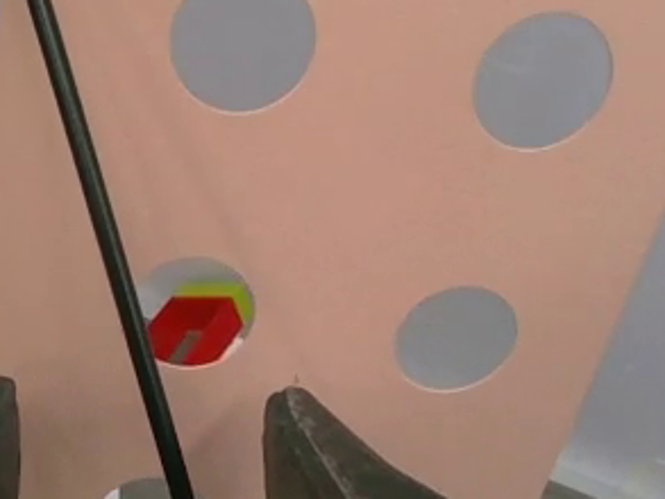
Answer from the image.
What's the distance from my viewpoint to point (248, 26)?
Approx. 13.4cm
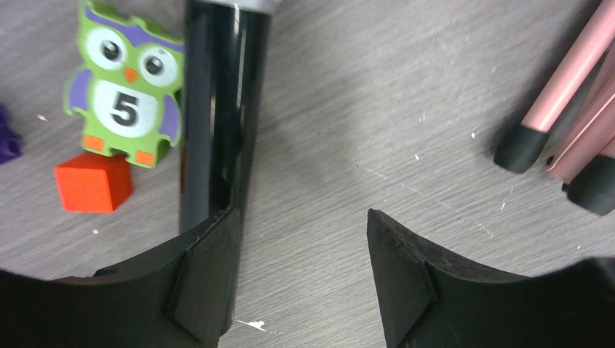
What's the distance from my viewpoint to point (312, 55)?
Approx. 16.1cm
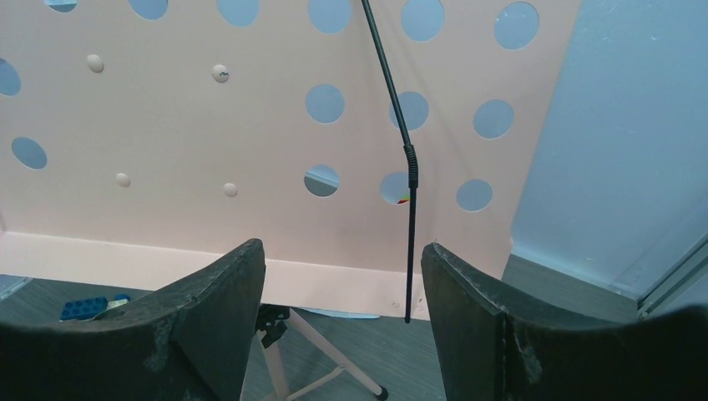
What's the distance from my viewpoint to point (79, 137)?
Approx. 20.1cm
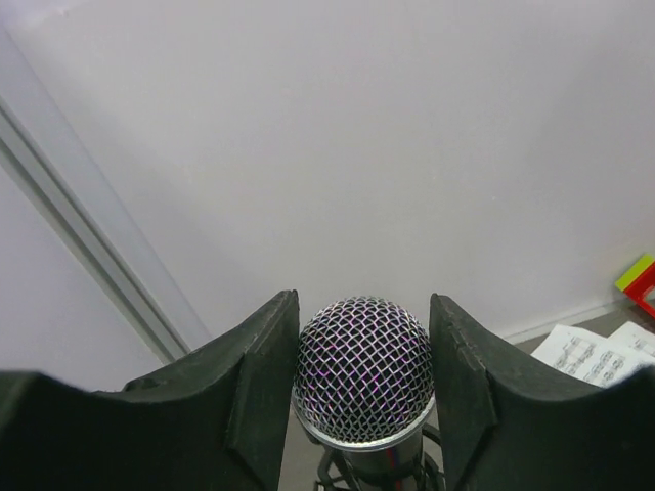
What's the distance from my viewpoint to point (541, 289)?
Approx. 63.1cm
